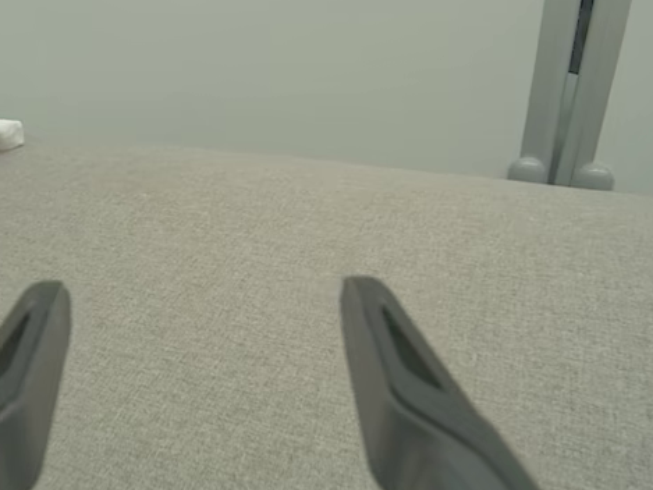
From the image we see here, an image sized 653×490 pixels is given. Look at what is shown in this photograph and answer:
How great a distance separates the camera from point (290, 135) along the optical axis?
0.917 m

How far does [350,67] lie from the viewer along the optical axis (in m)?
0.854

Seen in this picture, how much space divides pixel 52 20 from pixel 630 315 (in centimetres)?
84.7

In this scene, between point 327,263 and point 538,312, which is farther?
point 327,263

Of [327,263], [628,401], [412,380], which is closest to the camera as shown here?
[412,380]

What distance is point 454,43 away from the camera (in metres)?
0.814

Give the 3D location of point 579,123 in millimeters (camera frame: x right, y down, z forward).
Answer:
(272, -134, 824)

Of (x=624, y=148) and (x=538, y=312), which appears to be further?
(x=624, y=148)

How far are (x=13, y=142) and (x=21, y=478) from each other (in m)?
0.542

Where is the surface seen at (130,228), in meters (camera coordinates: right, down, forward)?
(-0.121, -0.010, 0.413)

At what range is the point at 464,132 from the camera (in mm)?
861

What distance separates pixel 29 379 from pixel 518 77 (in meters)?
0.801

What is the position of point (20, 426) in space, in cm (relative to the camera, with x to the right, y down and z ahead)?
(-3.7, 2.2, 7.8)

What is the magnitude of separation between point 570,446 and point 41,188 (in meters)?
0.370

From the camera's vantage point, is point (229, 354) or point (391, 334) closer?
point (391, 334)

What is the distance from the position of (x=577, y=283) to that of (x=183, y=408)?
20.7 cm

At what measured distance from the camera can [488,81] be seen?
32.49 inches

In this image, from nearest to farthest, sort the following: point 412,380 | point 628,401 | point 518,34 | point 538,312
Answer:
point 412,380, point 628,401, point 538,312, point 518,34

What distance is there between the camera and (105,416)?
0.918 feet

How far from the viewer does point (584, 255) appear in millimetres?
399

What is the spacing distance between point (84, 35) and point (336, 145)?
1.264 feet

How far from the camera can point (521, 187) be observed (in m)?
0.484

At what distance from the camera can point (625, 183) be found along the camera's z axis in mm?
839
